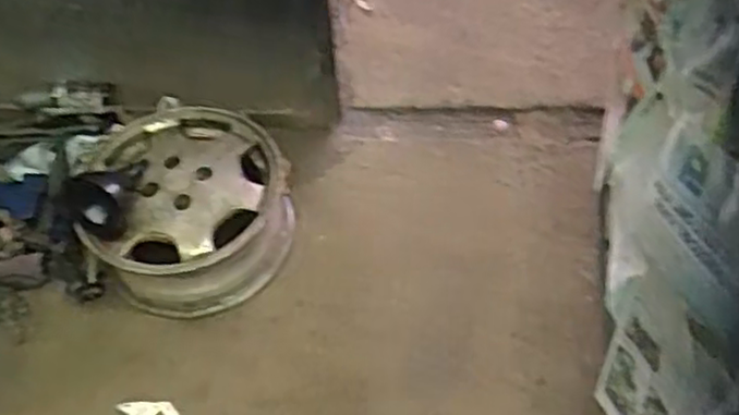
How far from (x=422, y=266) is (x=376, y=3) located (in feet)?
2.31

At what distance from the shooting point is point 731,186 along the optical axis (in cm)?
75.0

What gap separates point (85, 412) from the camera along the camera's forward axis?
4.305ft

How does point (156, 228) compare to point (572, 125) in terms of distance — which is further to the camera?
point (572, 125)

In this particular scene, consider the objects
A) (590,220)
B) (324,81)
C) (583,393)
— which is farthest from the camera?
(324,81)

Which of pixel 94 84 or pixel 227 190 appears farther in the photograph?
pixel 94 84

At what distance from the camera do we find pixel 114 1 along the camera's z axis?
1.51m

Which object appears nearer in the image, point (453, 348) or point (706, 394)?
point (706, 394)

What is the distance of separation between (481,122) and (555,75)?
28.0 cm

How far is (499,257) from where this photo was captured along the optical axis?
149.9 centimetres

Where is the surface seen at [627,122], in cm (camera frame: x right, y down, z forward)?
(35.6, -11.7, 107.8)

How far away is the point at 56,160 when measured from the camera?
5.164ft

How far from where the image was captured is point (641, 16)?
103.1 cm

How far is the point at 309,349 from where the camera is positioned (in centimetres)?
141.3

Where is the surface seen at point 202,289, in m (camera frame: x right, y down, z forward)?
(-0.311, 0.152, 1.420)

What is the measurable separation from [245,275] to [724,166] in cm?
91.0

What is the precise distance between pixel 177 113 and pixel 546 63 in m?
0.86

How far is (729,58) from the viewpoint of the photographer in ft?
2.52

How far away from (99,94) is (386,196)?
2.059 ft

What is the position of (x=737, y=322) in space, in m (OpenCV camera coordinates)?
(0.356, 0.112, 0.755)

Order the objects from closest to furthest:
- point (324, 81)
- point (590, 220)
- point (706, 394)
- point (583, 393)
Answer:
point (706, 394)
point (583, 393)
point (590, 220)
point (324, 81)

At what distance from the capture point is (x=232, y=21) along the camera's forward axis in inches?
60.41

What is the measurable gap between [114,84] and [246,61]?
0.914 feet
